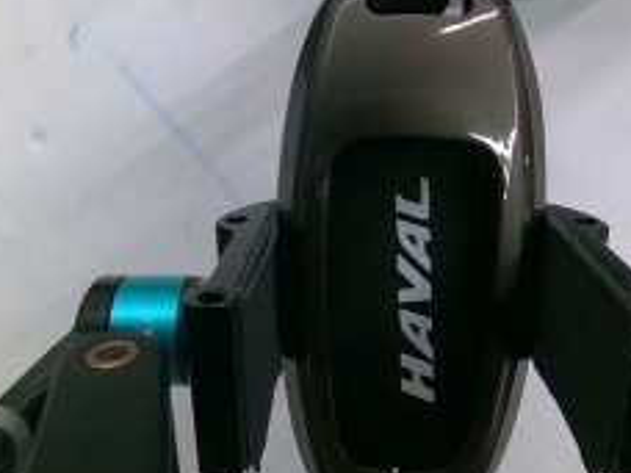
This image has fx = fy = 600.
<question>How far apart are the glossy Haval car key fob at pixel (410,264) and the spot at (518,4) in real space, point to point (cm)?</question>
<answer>Around 13.6 centimetres, point to point.</answer>
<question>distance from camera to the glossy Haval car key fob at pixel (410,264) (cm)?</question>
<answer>8.1 centimetres or so.</answer>
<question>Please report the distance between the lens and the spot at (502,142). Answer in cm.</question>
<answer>The camera is 7.6 centimetres from the spot at (502,142).</answer>
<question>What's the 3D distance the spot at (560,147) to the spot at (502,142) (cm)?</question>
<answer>I'd say 11.3 centimetres.</answer>
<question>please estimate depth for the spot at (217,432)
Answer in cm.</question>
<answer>I'd say 7.5 centimetres.</answer>
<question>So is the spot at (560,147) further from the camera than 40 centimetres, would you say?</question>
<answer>no</answer>
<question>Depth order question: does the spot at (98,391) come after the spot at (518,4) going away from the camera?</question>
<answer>no</answer>
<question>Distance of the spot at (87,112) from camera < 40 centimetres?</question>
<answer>yes</answer>
